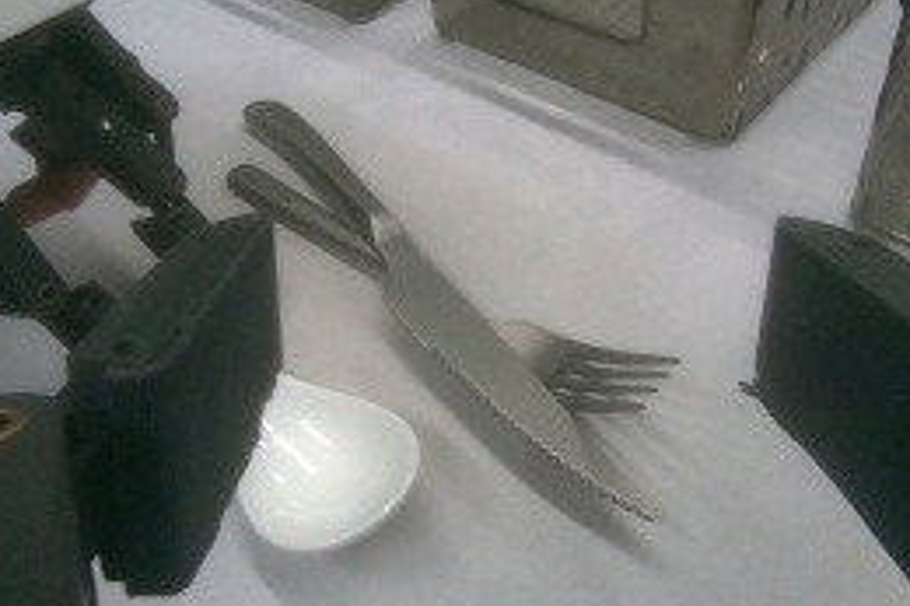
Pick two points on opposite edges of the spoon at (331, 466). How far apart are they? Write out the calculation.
Actual size ≈ 4.0 cm
Opposite edges: (303, 547), (355, 398)
Size in pixels = √((355 - 303)² + (547 - 398)²) = 158 px
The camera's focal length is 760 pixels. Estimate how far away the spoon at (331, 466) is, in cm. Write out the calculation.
Distance from the camera = focal length · actual size / size in pixels = 760 · 4.0 / 158 = 19.2 cm
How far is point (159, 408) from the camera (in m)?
0.063
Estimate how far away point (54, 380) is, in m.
0.237
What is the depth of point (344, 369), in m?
0.225
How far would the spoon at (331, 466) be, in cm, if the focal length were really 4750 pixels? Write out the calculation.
Distance from the camera = focal length · actual size / size in pixels = 4750 · 4.0 / 158 = 120.3 cm
